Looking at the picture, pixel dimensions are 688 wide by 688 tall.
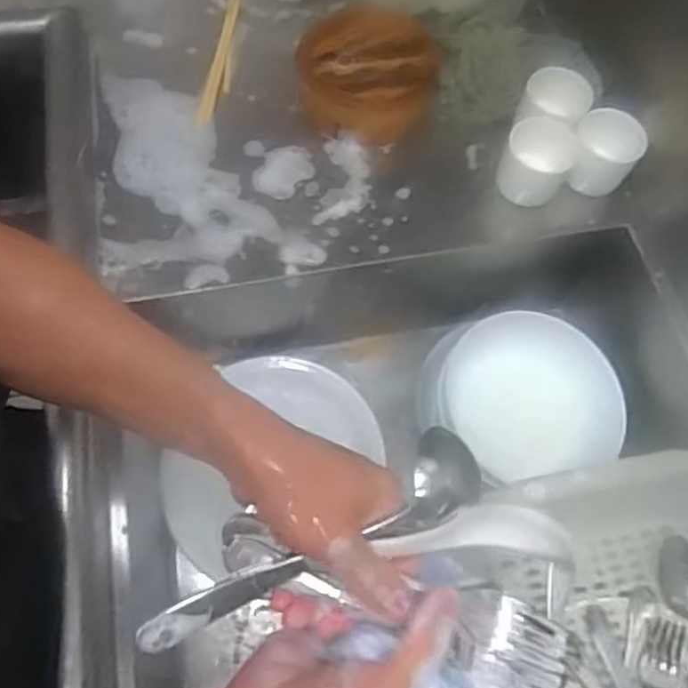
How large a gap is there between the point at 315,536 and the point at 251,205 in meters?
0.396

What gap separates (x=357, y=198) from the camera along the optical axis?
701mm

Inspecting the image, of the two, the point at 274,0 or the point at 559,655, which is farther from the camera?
the point at 274,0

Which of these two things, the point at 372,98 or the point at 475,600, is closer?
the point at 475,600

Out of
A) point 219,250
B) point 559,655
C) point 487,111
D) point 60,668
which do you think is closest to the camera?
point 559,655

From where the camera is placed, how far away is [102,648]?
1.750 feet

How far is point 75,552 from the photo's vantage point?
1.671 feet

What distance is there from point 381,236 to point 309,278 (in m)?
0.083

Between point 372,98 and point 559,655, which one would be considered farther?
point 372,98

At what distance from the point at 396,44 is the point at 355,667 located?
0.604 meters

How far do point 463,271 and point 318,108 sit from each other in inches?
9.24

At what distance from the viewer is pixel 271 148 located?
72.6 centimetres

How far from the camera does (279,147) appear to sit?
72.5 centimetres

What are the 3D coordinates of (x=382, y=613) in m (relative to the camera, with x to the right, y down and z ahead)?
(0.020, 0.143, 0.408)

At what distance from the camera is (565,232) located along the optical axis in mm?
726

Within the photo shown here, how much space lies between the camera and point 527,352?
804 millimetres

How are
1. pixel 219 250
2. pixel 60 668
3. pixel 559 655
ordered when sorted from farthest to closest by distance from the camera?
pixel 219 250 > pixel 60 668 > pixel 559 655

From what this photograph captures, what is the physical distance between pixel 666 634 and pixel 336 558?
0.391 metres

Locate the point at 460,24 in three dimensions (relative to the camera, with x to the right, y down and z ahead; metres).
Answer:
(0.135, -0.371, 0.774)

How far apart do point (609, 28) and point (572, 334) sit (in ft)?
1.305

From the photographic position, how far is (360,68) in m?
0.721

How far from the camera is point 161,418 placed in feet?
1.317

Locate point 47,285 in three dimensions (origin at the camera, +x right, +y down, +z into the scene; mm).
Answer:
(-175, -36, 408)
